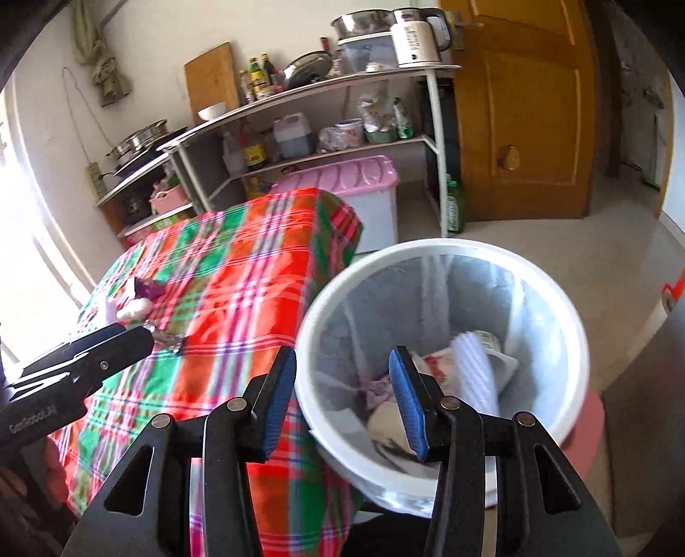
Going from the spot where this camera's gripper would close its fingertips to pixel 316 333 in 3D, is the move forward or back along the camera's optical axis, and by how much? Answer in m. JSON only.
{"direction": "forward", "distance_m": 0.091}

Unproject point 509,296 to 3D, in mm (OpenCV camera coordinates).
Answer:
(177, 8, 236)

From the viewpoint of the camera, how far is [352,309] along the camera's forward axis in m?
0.266

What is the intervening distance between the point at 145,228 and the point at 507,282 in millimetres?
1577

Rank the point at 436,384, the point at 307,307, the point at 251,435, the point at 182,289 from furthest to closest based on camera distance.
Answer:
the point at 182,289 > the point at 307,307 > the point at 436,384 > the point at 251,435

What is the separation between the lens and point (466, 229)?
1085mm

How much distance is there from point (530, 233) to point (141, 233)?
2008 mm

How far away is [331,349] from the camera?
9.37 inches

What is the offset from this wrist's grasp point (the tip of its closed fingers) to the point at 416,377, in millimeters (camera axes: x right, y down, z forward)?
(28, -3, -36)

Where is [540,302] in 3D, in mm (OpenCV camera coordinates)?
(189, 13, 197)

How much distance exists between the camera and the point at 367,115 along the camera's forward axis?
93.5 centimetres

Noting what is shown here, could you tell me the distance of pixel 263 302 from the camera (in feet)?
0.844

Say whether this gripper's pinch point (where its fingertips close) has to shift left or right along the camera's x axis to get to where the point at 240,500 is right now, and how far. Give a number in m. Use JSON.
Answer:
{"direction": "left", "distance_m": 0.023}

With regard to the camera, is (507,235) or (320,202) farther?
(507,235)

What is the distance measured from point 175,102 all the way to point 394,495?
5.805 feet

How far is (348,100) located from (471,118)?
23.50 inches

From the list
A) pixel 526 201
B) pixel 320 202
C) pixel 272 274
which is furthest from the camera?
pixel 526 201

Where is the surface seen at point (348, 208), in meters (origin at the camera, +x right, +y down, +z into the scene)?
(0.017, -0.159, 0.511)

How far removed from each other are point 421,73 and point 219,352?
0.957m

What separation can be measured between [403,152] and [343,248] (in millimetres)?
982

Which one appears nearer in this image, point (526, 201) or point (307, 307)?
point (307, 307)

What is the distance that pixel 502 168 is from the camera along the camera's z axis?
2.956 feet

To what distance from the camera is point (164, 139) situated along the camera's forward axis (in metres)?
0.876

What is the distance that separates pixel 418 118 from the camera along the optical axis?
103.1 centimetres

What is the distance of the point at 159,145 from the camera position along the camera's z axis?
850mm

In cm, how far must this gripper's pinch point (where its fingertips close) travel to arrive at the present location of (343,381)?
12.8

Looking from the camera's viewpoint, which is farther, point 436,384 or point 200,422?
point 436,384
